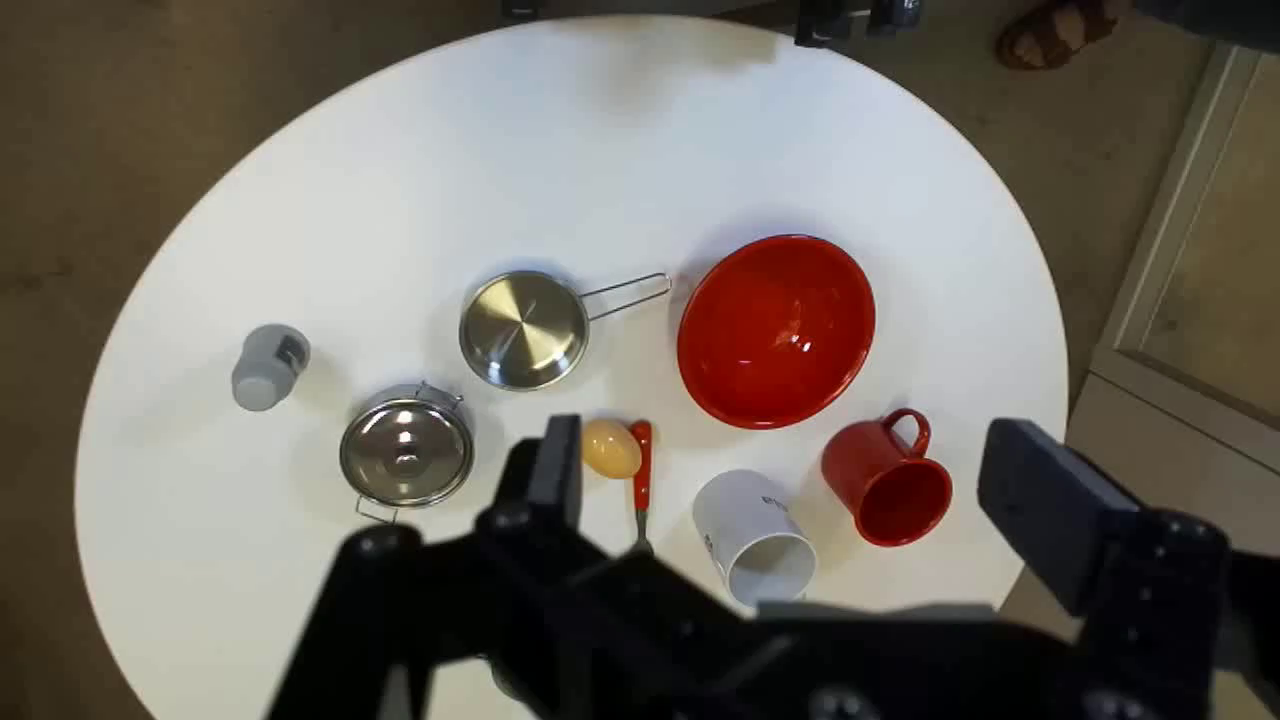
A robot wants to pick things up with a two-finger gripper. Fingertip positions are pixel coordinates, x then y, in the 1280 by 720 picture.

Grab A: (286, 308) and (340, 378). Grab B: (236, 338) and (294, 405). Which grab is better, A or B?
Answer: B

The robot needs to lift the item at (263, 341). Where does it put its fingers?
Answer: [[230, 346], [307, 390]]

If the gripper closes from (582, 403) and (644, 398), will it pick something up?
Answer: No

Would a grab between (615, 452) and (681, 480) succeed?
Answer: No

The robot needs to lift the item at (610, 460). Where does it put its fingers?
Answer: [[584, 445], [646, 440]]

